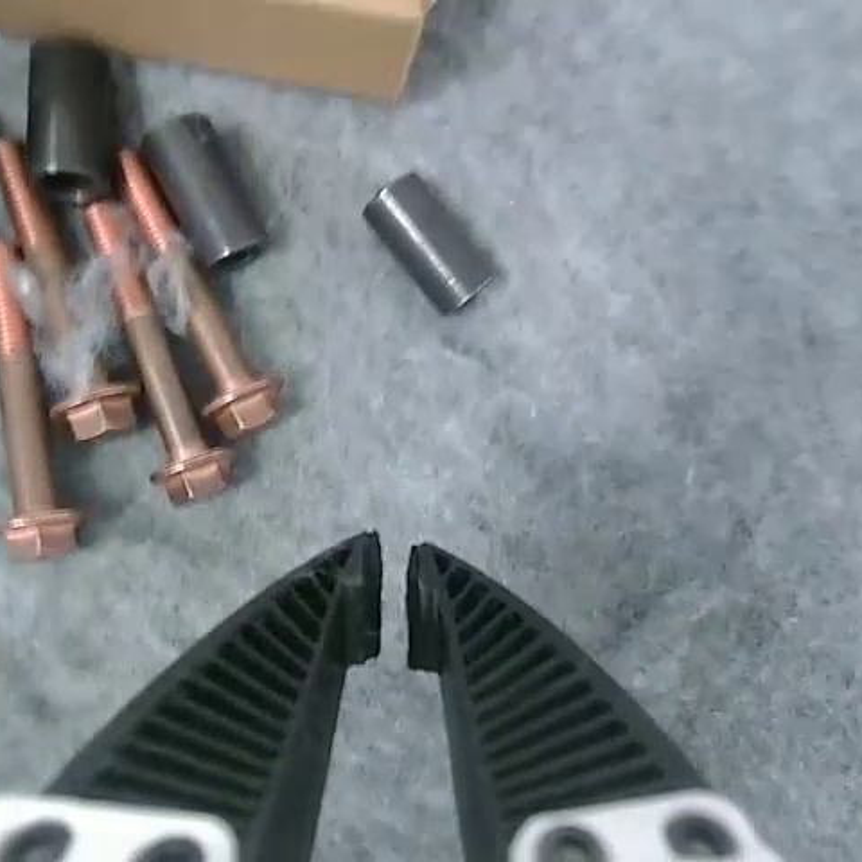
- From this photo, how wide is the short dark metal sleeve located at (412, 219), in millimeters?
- 20 millimeters
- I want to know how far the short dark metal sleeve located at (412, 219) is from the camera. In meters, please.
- 0.216 meters
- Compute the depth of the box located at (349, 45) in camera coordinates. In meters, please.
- 0.203 meters
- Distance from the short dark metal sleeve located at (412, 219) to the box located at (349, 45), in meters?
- 0.045 meters
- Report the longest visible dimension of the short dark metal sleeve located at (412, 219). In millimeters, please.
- 37 millimeters
